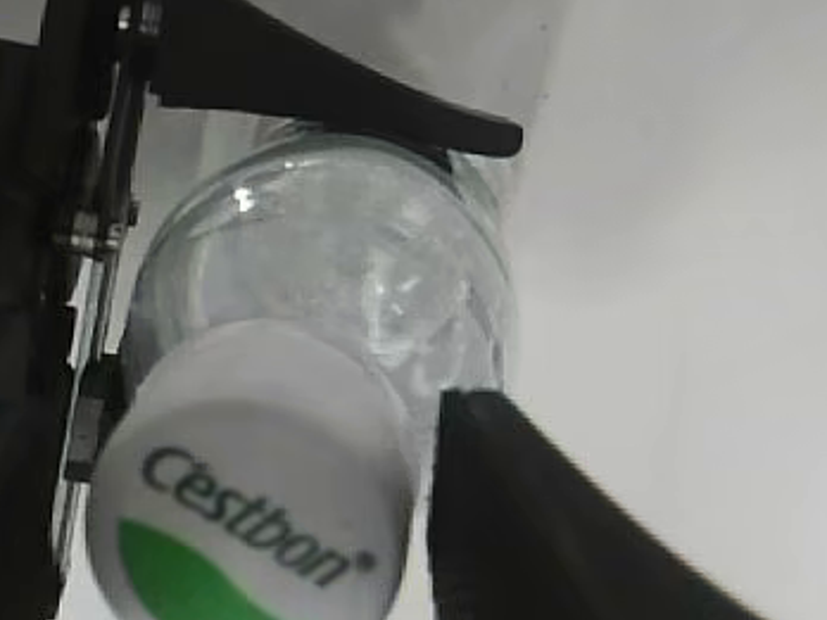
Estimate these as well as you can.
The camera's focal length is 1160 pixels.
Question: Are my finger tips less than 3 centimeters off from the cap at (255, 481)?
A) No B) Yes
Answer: B) Yes

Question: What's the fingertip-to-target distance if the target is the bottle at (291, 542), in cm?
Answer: 1.3 centimeters

